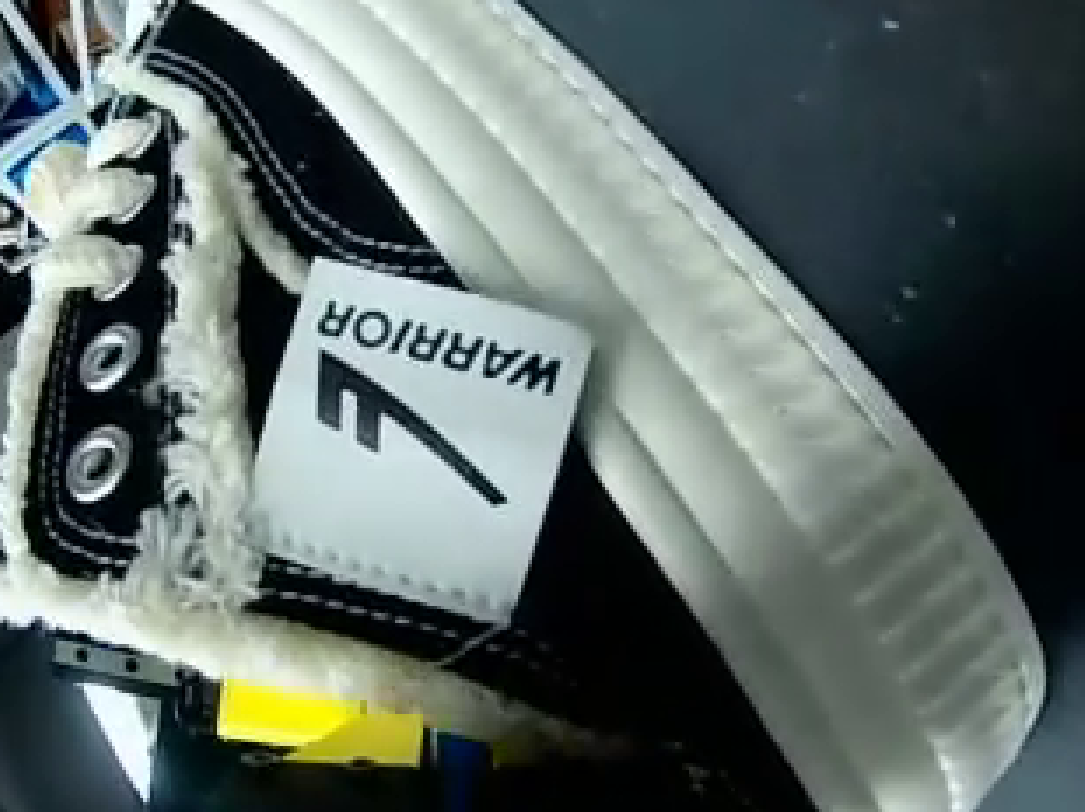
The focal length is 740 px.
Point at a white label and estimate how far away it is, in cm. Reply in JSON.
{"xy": [421, 400], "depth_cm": 8.4}
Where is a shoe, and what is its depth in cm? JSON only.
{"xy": [771, 603], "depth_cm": 7.5}
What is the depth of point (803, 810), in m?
0.070
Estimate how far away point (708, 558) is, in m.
0.077
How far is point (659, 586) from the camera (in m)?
0.080
